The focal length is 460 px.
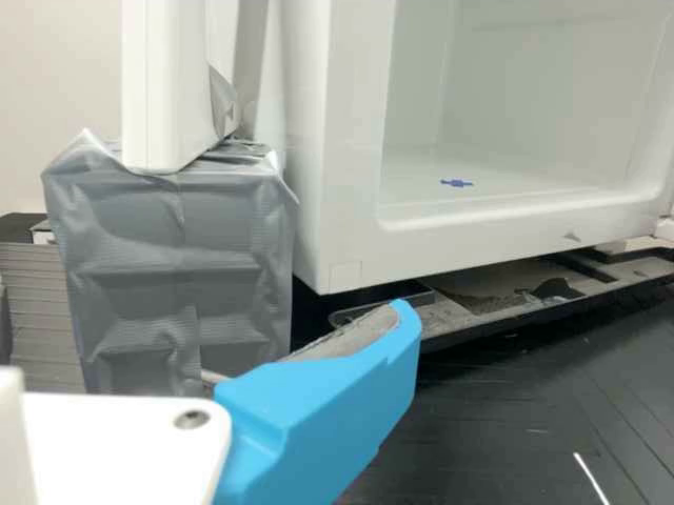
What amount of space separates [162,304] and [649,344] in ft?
0.953

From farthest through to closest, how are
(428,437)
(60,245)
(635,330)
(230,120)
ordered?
(635,330), (230,120), (428,437), (60,245)

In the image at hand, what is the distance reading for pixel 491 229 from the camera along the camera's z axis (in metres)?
0.284

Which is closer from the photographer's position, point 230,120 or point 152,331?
point 152,331

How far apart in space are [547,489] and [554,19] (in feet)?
1.329

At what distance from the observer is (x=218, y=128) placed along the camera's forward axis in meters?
0.229

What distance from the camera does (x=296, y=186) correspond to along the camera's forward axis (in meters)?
0.237

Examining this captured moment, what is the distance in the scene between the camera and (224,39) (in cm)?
29.8

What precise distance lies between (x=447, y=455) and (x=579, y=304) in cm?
16.2

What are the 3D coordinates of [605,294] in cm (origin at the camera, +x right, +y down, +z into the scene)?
(17.9, 2.9, 31.5)

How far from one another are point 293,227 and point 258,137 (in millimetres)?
98

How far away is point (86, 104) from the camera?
67.5 cm

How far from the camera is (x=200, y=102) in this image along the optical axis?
197 millimetres

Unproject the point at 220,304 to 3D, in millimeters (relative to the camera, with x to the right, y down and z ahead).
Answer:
(-52, 23, 200)

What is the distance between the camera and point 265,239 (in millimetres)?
194

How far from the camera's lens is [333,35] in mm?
198

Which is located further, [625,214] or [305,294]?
[625,214]

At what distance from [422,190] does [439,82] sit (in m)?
0.263

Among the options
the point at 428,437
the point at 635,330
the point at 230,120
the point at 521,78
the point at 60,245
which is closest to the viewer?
the point at 60,245

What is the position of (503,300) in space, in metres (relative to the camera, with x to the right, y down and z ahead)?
(0.106, 0.031, 0.299)

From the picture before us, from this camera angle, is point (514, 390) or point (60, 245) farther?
point (514, 390)

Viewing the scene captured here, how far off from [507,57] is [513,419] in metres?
0.383

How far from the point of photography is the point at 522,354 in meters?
0.276
